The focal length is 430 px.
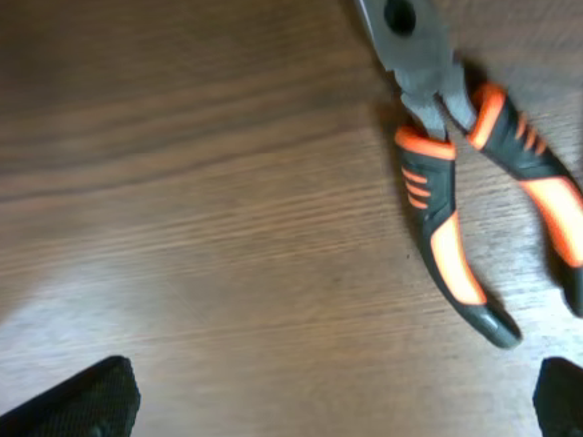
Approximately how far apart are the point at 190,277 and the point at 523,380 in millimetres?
150

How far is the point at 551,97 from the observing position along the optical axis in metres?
0.13

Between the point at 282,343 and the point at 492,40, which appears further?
the point at 282,343

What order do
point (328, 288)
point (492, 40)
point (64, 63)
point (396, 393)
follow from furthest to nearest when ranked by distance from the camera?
point (396, 393) → point (328, 288) → point (64, 63) → point (492, 40)

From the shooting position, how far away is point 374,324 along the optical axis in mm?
176

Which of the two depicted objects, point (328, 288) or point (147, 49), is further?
point (328, 288)

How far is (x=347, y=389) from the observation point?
0.20m

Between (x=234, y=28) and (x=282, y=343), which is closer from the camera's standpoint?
(x=234, y=28)

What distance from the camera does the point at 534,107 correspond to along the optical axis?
0.422ft

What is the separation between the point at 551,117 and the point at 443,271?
0.197 feet

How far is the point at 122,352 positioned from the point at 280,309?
79mm

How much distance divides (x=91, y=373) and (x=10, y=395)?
182 millimetres

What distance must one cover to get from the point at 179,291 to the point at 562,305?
0.15 m

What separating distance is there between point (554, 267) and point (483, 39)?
3.47 inches

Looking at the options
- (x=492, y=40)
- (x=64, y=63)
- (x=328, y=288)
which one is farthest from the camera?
(x=328, y=288)

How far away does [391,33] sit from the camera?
11.5cm

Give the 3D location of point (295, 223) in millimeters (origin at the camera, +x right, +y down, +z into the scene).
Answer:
(2, 2, 159)

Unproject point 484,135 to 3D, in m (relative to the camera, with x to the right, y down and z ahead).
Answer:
(0.056, -0.024, 0.120)

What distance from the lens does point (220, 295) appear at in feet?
0.59

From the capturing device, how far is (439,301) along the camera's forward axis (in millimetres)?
167

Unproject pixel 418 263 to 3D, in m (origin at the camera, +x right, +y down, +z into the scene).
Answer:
(0.048, 0.017, 0.160)

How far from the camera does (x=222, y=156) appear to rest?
0.15 metres

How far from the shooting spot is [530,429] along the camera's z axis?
0.19 metres
